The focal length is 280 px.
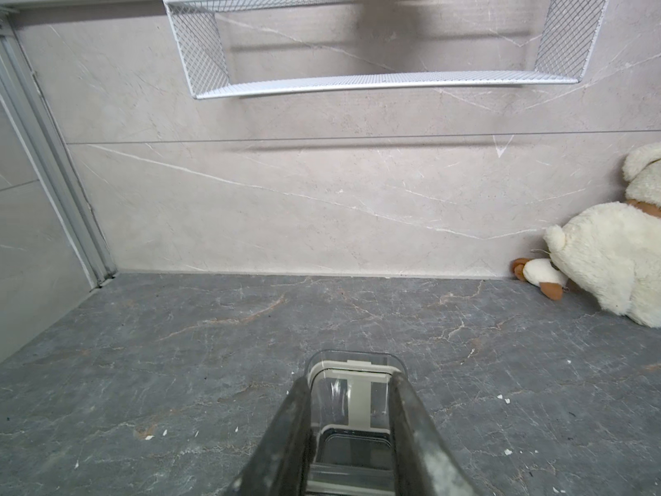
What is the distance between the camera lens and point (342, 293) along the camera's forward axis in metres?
0.465

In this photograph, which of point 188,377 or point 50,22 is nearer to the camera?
point 188,377

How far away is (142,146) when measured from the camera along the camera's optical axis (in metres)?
0.497

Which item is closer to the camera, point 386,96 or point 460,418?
point 460,418

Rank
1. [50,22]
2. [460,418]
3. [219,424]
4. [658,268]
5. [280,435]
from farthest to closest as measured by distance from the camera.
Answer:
[50,22], [658,268], [219,424], [460,418], [280,435]

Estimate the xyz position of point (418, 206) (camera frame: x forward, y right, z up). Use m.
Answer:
(0.466, 0.152, 0.068)

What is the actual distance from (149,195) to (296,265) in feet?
0.967

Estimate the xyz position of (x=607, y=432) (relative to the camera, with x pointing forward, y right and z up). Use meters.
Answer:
(0.255, 0.267, -0.166)

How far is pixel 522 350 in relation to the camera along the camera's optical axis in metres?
0.340

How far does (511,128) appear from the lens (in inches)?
15.40

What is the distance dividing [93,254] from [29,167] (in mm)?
168

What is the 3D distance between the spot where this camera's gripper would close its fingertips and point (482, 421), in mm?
259

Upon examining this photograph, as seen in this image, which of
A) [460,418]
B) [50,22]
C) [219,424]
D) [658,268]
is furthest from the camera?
[50,22]

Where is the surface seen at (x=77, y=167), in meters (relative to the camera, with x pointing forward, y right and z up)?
(0.537, -0.460, 0.139)

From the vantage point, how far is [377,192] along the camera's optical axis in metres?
0.466

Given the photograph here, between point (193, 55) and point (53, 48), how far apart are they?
1.006ft

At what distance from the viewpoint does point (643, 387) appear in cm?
28.5

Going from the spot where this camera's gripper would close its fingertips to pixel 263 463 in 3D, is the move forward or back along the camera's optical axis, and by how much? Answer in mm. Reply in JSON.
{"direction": "back", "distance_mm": 30}

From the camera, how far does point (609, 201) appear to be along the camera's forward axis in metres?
0.413

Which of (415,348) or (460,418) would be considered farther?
(415,348)

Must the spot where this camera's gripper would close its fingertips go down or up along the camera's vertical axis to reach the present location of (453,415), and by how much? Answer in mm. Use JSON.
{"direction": "down", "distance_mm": 114}

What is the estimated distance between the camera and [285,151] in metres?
0.461

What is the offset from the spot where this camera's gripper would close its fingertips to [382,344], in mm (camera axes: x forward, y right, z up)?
(273, 63, -73)

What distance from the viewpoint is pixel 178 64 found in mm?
429

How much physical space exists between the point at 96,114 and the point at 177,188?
0.161m

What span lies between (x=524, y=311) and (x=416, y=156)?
0.892ft

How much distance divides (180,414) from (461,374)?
1.034ft
